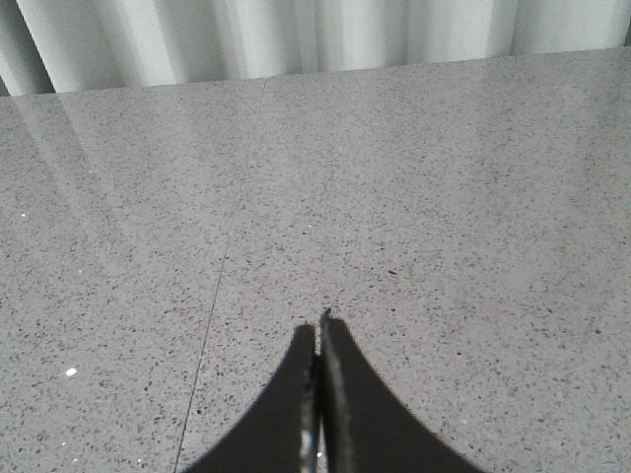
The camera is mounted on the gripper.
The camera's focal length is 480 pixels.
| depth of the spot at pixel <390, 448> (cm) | 6.5 |
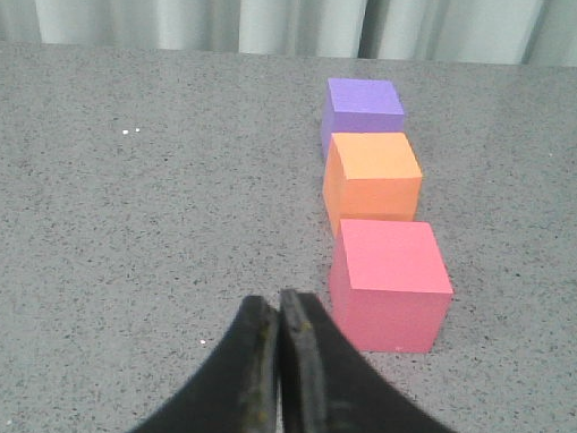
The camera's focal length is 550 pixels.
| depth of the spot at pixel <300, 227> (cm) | 44.2 |
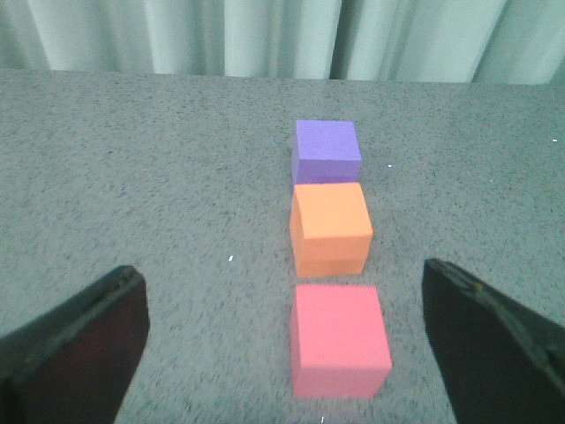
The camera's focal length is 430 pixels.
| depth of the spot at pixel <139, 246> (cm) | 39.7 |
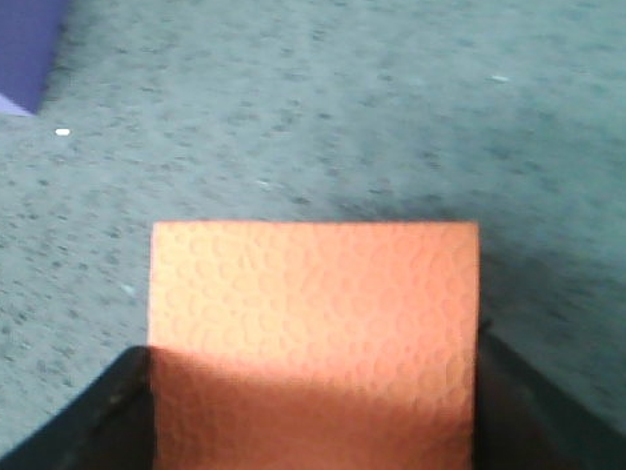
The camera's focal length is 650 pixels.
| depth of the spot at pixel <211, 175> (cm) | 23.4 |
